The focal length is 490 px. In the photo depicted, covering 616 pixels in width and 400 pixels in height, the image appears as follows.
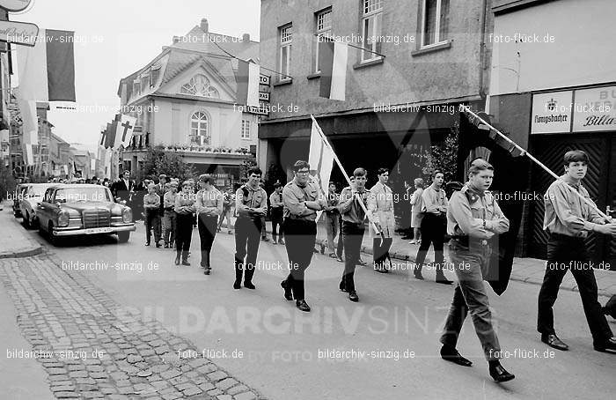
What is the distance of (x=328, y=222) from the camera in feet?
36.3

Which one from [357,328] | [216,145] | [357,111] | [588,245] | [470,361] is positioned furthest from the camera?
[216,145]

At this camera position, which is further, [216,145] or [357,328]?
[216,145]

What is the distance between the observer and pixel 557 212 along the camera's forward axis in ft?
17.2

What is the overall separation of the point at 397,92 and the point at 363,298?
817 centimetres

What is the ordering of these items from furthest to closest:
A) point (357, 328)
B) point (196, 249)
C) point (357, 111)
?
point (357, 111) > point (196, 249) > point (357, 328)

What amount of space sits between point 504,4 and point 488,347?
9160mm

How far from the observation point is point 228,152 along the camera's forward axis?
39.7m

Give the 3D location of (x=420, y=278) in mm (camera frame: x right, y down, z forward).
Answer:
(1968, 1381, 8633)

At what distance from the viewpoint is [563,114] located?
1002cm

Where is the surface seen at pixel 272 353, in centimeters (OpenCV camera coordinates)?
(-35, 152, 488)

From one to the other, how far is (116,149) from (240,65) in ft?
32.4

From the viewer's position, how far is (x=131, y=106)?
42.0m

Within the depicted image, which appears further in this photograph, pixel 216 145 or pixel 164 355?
pixel 216 145

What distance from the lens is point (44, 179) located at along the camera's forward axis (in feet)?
118

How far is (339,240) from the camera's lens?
10727 millimetres

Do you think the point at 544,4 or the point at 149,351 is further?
the point at 544,4

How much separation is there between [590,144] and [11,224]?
686 inches

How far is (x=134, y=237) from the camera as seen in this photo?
1403 cm

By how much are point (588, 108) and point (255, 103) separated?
10806 mm

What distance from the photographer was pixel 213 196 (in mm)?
9422

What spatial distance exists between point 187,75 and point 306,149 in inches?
980

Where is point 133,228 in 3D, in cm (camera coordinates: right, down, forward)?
(-452, 74, 1273)
